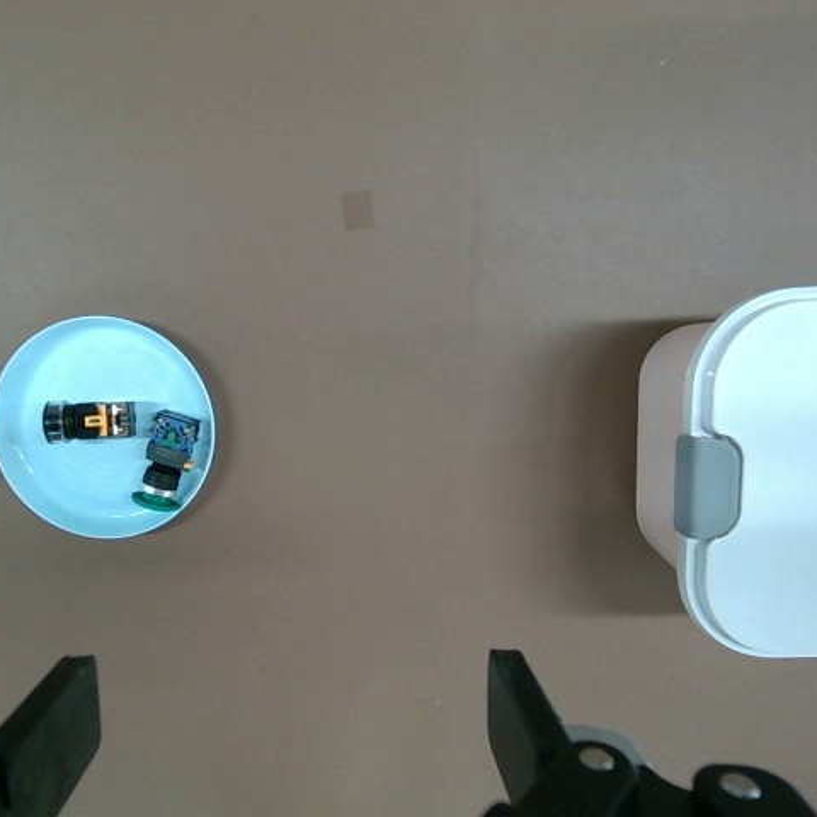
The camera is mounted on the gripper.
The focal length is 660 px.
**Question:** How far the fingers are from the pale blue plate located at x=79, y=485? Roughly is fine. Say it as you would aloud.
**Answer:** Forty-five centimetres.

